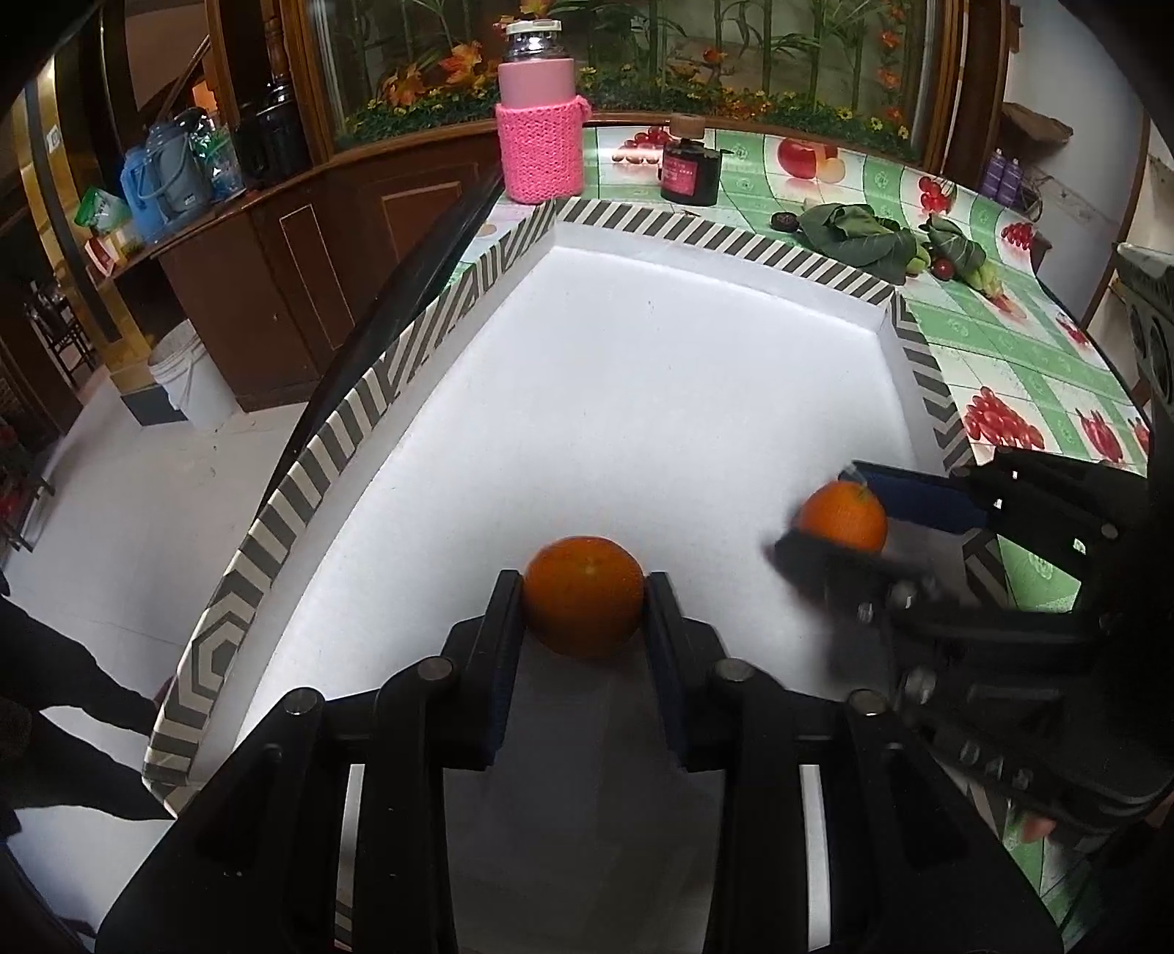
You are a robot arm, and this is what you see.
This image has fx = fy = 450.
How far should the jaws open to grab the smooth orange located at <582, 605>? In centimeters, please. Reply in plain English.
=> For the smooth orange located at <582, 605>, the width is 2.9 centimeters.
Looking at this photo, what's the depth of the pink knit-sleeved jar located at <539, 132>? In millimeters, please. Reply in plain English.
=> Relative to the camera, the pink knit-sleeved jar located at <539, 132> sits at a depth of 304 millimeters.
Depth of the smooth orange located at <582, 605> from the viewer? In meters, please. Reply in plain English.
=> Seen from the camera, the smooth orange located at <582, 605> lies at a depth of 0.102 meters.
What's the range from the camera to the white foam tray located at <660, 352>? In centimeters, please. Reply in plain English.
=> The white foam tray located at <660, 352> appears at a camera distance of 21.3 centimeters.
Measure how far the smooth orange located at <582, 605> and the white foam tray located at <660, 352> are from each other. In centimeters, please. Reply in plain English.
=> distance from the smooth orange located at <582, 605> to the white foam tray located at <660, 352> is roughly 14.9 centimeters
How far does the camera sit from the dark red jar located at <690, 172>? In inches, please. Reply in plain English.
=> The camera is separated from the dark red jar located at <690, 172> by 13.2 inches.
